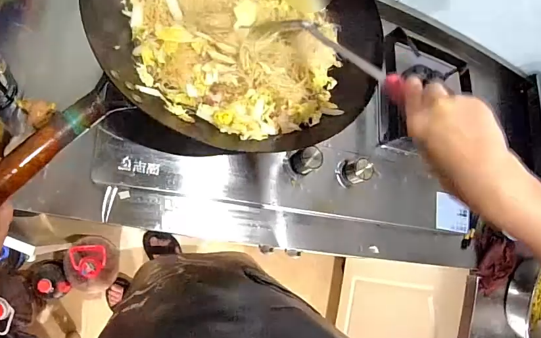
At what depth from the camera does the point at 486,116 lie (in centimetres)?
27.1

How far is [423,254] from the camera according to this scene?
72.9 cm

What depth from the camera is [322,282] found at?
1.463m

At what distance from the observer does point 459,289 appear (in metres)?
0.793

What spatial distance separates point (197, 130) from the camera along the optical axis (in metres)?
0.448

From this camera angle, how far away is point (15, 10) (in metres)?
0.548

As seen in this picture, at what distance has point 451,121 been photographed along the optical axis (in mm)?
274

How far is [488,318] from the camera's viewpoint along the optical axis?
75.2 centimetres
